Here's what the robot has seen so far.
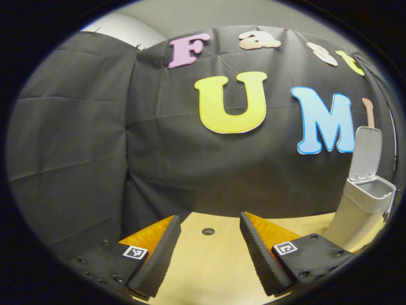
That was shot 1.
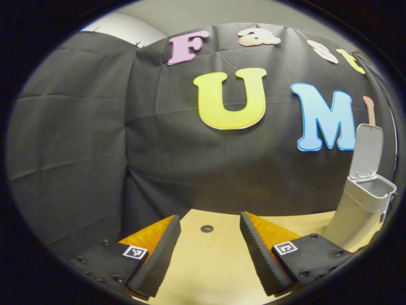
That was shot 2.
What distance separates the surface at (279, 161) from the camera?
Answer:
~0.500 m.
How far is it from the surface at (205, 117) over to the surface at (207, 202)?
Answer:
~0.478 m.
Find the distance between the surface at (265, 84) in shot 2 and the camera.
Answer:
~0.496 m.
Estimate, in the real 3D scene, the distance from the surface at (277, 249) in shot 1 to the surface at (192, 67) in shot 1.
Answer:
~0.879 m.
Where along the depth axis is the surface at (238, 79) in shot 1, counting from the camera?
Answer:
~0.556 m.
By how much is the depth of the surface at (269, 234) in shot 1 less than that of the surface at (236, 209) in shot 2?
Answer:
0.525 m.
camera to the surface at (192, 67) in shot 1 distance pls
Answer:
~0.652 m.
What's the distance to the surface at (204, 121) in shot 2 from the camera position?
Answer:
~0.605 m.
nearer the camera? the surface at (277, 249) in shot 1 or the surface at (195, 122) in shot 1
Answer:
The surface at (277, 249) in shot 1.
